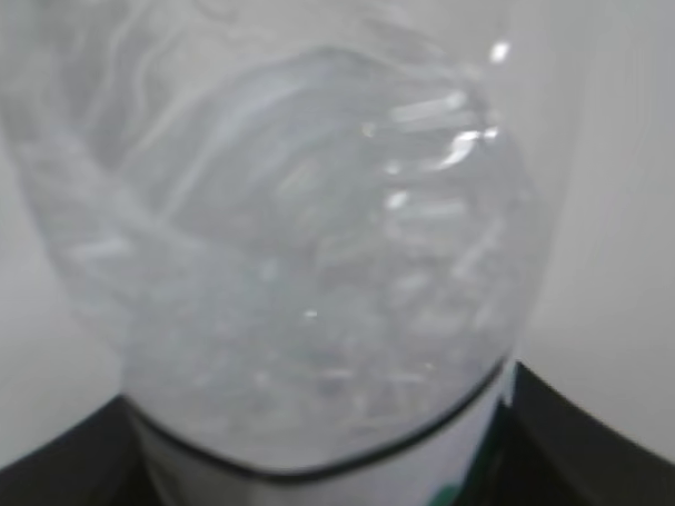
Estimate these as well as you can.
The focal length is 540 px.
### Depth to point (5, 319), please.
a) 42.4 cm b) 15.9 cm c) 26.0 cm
c) 26.0 cm

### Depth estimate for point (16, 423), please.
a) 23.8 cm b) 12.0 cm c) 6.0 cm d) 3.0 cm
a) 23.8 cm

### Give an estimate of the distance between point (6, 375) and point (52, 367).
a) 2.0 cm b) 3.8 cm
a) 2.0 cm

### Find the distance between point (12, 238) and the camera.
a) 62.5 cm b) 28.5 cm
b) 28.5 cm

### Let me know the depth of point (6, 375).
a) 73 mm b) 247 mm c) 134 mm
b) 247 mm

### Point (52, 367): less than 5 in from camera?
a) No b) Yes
a) No

